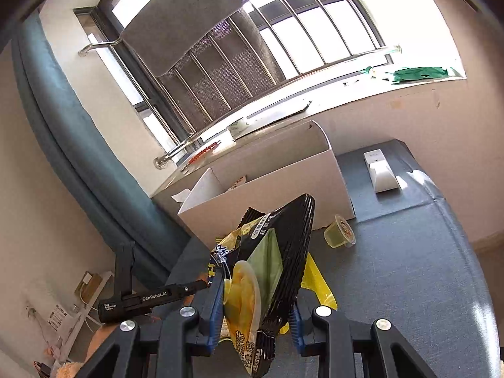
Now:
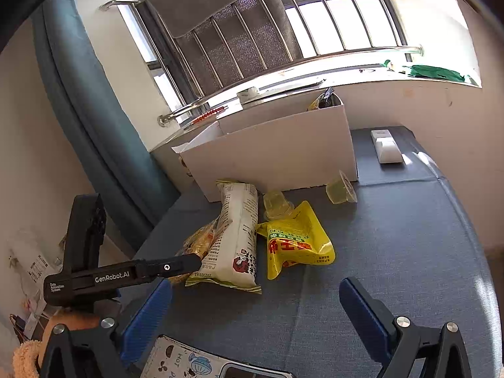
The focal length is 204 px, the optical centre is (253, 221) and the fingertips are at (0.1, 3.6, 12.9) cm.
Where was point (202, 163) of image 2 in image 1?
[201, 221]
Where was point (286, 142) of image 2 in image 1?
[279, 195]
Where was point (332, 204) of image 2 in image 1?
[331, 248]
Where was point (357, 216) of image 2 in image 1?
[357, 258]
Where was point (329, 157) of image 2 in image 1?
[324, 202]
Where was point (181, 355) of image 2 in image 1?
out of view
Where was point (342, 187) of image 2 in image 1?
[338, 233]
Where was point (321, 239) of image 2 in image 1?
[324, 291]
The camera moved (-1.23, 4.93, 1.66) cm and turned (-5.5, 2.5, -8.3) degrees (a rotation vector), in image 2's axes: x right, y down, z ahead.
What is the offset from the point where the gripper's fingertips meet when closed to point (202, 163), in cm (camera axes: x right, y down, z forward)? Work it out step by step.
Same point in image 1: (201, 221)
Lens distortion: too large to triangulate
Depth ≈ 33.5 cm
Right of the camera ≈ -8.8 cm
Down from the camera ≈ -9.9 cm
From the fingertips = (right, down, depth) - fingertips = (-8.8, -9.9, 33.5) - (0.1, 3.6, 12.9) = (-8.9, -13.5, 20.6) cm
Is that point where the fingertips would close? no
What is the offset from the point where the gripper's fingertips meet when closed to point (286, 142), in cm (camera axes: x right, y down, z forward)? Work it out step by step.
Same point in image 1: (279, 195)
Lens distortion: too large to triangulate
Depth ≈ 26.7 cm
Right of the camera ≈ 4.7 cm
Down from the camera ≈ -10.9 cm
From the fingertips = (right, down, depth) - fingertips = (4.7, -10.9, 26.7) - (0.1, 3.6, 12.9) = (4.6, -14.5, 13.8) cm
Is that point where the fingertips would close? no
